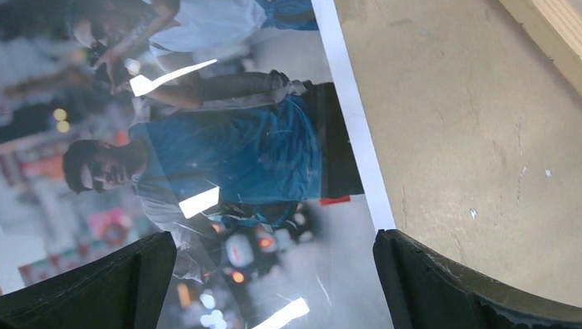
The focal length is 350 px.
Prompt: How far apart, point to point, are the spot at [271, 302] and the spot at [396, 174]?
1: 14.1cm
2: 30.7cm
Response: 1

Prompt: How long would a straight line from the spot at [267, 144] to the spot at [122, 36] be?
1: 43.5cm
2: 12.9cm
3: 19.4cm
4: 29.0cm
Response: 2

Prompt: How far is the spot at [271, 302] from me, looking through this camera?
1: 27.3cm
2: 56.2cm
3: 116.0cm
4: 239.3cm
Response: 1

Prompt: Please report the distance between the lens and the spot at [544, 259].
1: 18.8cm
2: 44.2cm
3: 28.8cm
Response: 3

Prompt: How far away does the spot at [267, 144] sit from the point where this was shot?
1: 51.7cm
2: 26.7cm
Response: 2

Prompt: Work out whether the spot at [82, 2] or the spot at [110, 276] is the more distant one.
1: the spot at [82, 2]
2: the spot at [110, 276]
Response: 1

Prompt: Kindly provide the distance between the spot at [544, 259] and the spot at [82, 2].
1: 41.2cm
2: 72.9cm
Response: 1

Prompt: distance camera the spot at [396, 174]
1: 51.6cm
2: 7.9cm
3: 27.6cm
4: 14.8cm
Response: 3

